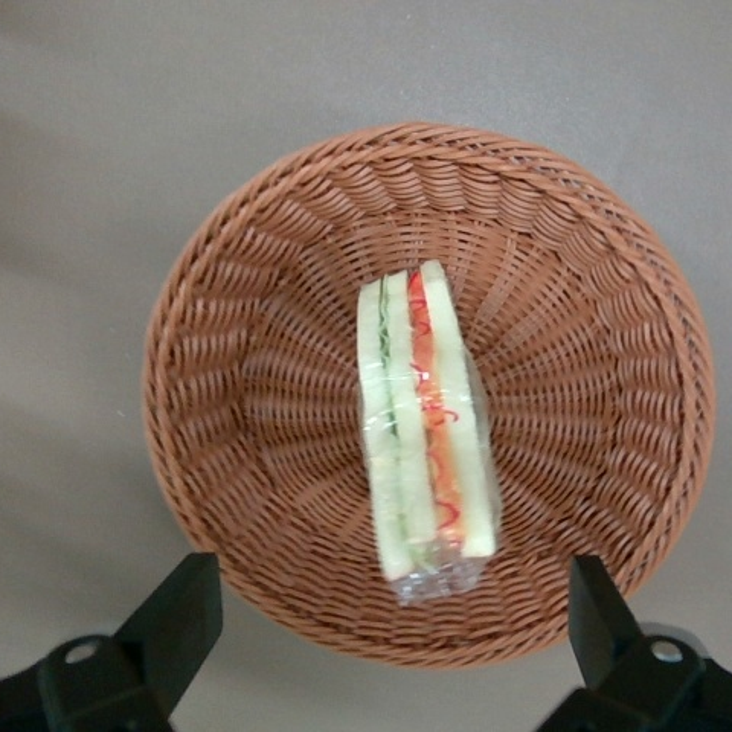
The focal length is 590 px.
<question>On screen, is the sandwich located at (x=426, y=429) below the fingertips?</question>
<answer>no</answer>
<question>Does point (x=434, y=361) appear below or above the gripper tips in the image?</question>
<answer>above</answer>
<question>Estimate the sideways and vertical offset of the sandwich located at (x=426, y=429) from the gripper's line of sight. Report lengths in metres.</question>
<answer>right by 0.005, up by 0.013</answer>
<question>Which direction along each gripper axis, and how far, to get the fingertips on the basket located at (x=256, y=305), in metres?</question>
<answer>left by 0.091, up by 0.062, forward by 0.181</answer>
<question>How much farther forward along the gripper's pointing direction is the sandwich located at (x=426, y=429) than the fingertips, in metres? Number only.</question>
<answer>0.095</answer>
